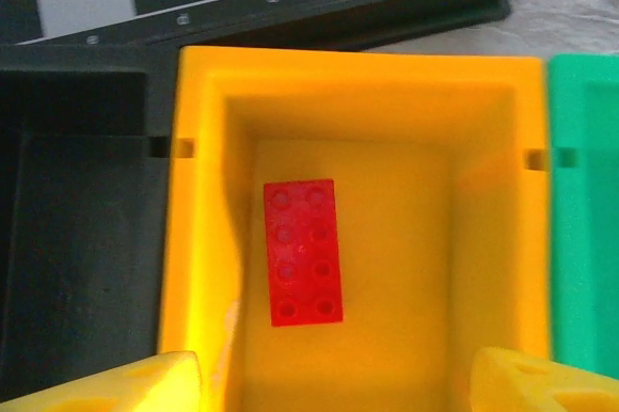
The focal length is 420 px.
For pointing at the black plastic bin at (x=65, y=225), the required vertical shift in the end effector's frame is down.
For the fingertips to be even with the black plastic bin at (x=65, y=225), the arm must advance 11.7 cm.
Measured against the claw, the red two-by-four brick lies left.
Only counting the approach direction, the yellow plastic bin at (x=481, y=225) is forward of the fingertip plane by 7.9 cm.
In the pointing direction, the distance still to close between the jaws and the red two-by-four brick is 8.4 cm.
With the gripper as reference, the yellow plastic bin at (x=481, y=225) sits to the right.
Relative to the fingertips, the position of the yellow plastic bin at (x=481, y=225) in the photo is higher.
